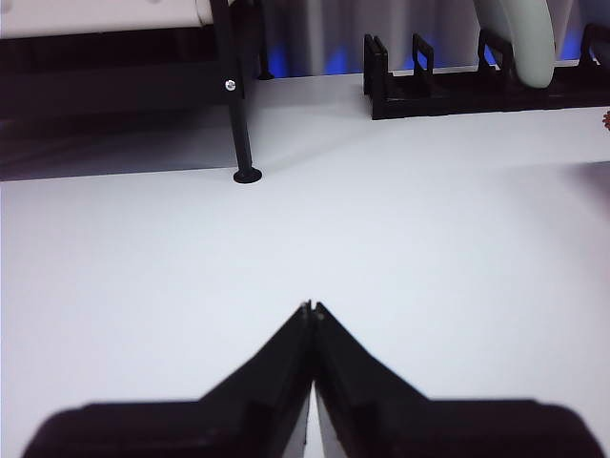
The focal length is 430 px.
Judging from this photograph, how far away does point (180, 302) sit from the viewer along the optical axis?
292 millimetres

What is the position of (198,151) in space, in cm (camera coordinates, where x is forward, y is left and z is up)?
(49.2, 12.9, 8.9)

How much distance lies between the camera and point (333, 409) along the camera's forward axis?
0.294 feet

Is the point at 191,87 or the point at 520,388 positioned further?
the point at 191,87

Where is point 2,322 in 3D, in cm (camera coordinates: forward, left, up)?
(28.5, 20.4, -6.1)

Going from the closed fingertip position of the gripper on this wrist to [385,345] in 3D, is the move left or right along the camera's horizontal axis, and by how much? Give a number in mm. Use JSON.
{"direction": "right", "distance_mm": 43}

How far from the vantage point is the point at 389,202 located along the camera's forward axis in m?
0.38

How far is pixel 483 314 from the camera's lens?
10.55 inches

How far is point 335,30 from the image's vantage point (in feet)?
2.26

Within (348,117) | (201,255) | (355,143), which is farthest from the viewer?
(348,117)

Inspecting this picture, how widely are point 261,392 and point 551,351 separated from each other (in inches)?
8.64

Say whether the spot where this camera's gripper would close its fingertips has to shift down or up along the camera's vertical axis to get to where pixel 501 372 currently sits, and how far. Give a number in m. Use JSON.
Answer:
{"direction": "down", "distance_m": 0.050}

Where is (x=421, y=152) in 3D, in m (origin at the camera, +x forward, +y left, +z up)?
(0.459, -0.116, 0.082)

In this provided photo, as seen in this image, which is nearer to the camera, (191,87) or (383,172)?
(191,87)

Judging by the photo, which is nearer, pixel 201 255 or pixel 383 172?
pixel 201 255

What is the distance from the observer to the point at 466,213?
360mm

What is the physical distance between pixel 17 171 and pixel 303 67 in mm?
444

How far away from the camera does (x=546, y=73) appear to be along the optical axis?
0.51 meters

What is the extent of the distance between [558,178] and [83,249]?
415 mm

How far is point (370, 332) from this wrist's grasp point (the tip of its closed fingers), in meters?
0.14

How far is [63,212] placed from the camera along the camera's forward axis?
1.304 ft

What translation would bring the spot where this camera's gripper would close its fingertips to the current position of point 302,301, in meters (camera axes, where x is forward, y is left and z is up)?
(0.153, 0.006, -0.021)

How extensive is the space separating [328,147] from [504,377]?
0.32 m

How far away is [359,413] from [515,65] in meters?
0.56

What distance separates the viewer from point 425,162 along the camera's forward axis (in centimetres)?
44.0

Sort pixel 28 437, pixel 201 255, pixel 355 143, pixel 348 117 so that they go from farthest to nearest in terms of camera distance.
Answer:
pixel 348 117 > pixel 355 143 > pixel 201 255 > pixel 28 437

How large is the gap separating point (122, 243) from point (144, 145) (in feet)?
0.66
